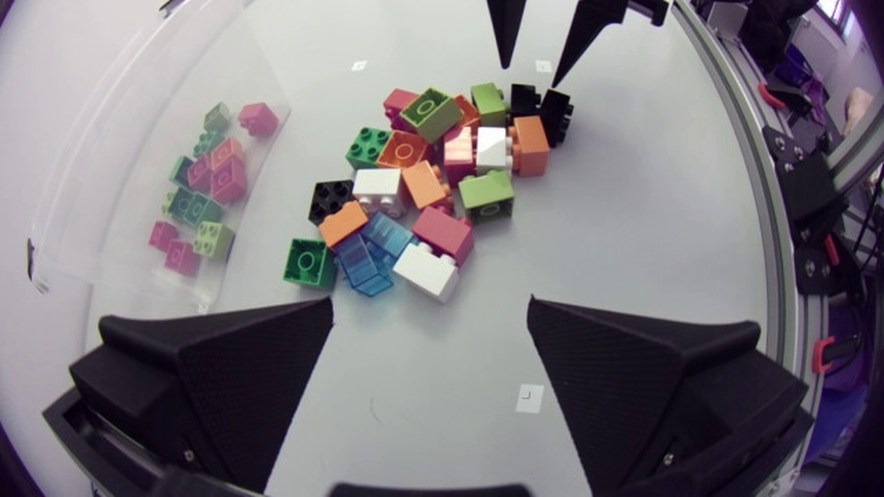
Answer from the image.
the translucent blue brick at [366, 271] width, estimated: 2.2 cm
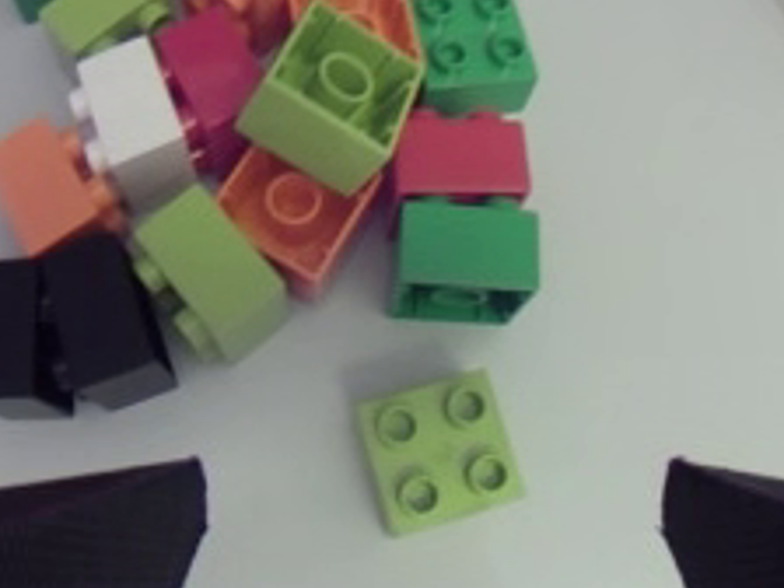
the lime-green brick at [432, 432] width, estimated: 3.1 cm
